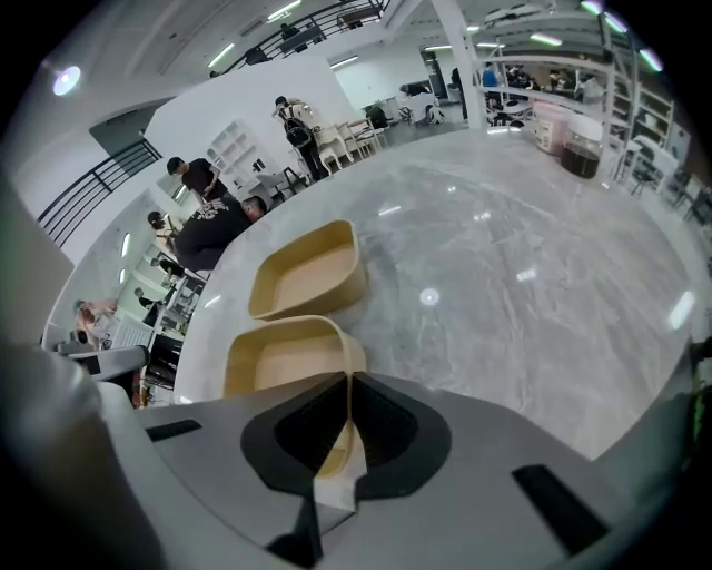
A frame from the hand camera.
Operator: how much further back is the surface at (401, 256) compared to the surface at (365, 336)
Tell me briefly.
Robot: Roughly 1.2 inches farther from the camera.
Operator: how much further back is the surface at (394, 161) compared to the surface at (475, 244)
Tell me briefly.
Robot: Roughly 7.3 inches farther from the camera.
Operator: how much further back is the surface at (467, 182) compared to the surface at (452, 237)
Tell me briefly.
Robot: Roughly 1.3 inches farther from the camera.
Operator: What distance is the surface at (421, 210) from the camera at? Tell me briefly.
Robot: Depth: 8.7 inches.
